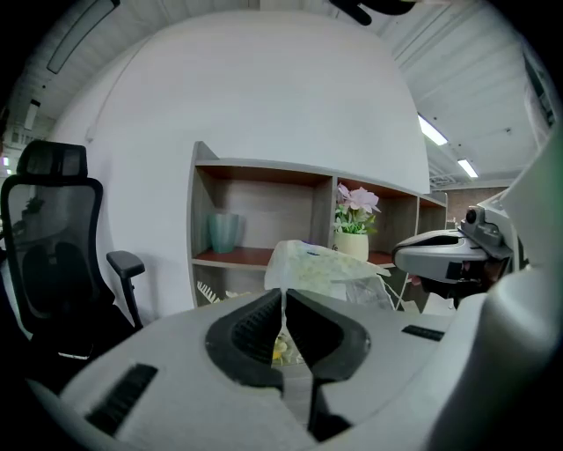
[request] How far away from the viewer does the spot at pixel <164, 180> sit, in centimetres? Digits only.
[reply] 35
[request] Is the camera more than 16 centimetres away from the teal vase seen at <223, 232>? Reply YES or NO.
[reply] YES.
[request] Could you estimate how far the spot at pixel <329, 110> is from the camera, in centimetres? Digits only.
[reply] 38
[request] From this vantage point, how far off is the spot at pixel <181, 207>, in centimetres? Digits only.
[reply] 37
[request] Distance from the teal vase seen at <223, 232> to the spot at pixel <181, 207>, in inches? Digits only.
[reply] 8
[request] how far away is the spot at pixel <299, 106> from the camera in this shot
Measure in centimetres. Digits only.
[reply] 37
